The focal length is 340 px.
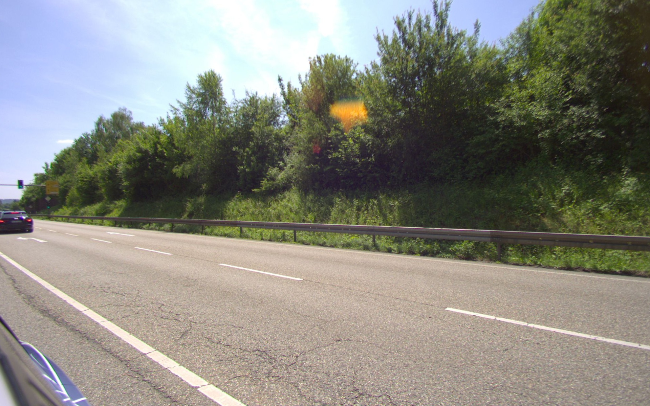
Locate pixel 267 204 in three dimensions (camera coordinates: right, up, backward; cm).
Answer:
(-297, -16, -1918)

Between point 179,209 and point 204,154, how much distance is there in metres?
5.21

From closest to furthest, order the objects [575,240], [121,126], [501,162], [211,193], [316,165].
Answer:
[575,240] < [501,162] < [316,165] < [211,193] < [121,126]

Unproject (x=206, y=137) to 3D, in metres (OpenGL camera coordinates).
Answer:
(-8.93, 4.92, -26.48)

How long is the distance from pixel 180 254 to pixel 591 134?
13.7 metres

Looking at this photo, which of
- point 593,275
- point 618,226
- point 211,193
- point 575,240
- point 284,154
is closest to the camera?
point 593,275

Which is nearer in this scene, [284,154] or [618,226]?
[618,226]

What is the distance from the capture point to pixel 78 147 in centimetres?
7038

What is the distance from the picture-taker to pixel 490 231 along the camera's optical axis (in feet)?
30.0

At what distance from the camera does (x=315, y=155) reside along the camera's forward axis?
18564 millimetres

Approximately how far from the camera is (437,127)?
14.2 metres

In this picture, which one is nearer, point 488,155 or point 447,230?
point 447,230

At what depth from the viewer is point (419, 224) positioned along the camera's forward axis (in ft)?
40.4

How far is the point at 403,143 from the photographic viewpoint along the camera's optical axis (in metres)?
15.0

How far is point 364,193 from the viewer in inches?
623

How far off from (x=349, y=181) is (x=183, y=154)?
15.4 metres

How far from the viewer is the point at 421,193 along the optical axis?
535 inches

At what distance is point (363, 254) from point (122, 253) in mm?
7794

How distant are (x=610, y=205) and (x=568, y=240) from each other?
2573 mm

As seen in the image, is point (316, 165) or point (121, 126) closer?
point (316, 165)

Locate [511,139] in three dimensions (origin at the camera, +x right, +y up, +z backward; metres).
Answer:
(7.05, 2.23, -12.45)

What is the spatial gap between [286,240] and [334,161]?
17.7ft

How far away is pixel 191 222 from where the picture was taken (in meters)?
20.5
